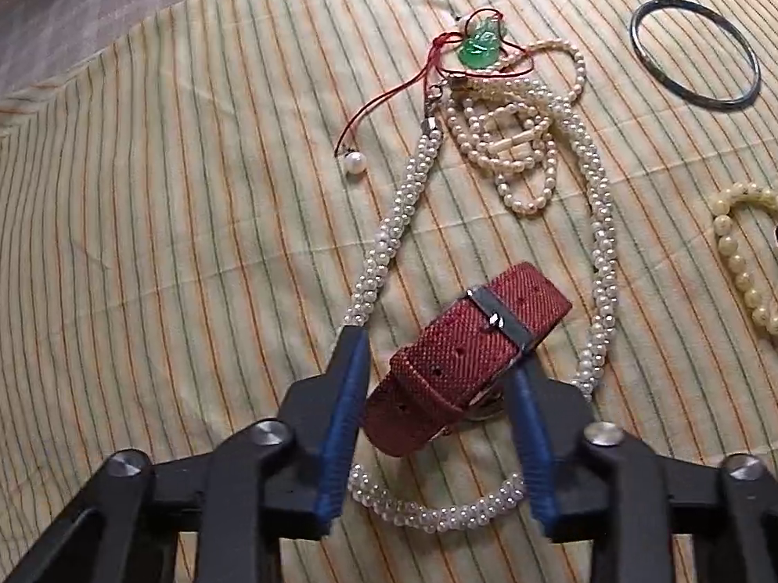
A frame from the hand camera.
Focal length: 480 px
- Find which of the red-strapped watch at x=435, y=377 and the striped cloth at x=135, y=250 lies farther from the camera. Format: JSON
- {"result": "striped cloth"}
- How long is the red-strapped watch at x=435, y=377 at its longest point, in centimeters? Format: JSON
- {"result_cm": 6.3}
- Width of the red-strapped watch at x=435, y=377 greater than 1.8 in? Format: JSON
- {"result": false}
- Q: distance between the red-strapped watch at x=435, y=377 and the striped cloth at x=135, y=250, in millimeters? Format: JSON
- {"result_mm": 144}
